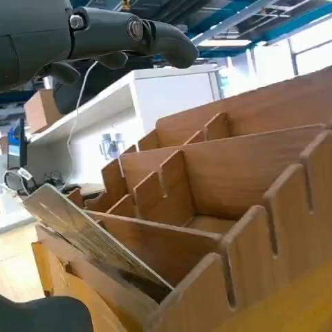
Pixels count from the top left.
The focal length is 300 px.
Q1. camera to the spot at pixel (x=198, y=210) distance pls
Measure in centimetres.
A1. Approx. 21.8 cm.

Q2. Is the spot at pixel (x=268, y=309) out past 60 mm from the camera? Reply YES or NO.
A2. YES.

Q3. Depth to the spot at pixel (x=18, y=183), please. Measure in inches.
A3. Approx. 25.8 in.

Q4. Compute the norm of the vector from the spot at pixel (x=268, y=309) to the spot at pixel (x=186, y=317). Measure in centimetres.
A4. Approx. 3.6 cm.

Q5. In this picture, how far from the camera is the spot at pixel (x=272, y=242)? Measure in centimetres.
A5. Approx. 11.7 cm.

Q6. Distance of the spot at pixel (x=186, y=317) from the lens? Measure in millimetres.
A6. Approx. 95 mm.

